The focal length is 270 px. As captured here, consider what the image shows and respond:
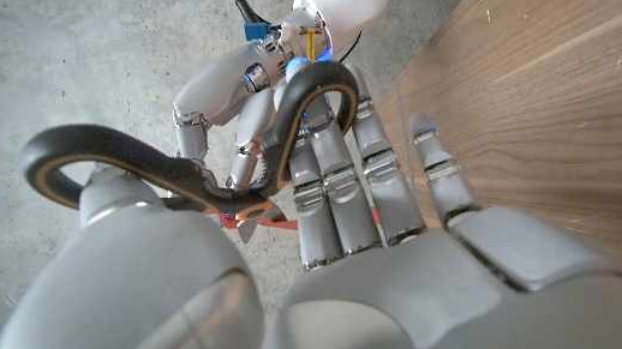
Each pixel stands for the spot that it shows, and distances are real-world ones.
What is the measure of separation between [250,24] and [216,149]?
24.15 inches

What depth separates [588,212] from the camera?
205 mm

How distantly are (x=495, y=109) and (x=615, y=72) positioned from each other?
123mm

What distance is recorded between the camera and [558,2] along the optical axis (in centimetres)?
20.9

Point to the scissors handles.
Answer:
(191, 181)

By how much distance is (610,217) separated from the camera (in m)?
0.189

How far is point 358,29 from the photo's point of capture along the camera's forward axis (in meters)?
0.328

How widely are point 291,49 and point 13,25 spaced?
3.445 feet

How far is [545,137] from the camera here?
0.776 ft

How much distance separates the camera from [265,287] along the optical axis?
2.723 feet

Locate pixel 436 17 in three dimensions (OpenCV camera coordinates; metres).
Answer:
(0.409, -0.468, 0.854)

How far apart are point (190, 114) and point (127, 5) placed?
2.788ft

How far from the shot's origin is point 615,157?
181 mm

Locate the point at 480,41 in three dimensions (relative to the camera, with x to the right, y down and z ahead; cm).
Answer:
(20.1, -14.4, 30.7)

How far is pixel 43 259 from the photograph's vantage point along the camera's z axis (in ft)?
2.791

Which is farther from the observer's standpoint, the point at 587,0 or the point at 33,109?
the point at 33,109

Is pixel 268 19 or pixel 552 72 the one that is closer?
pixel 552 72

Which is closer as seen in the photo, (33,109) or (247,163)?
(247,163)
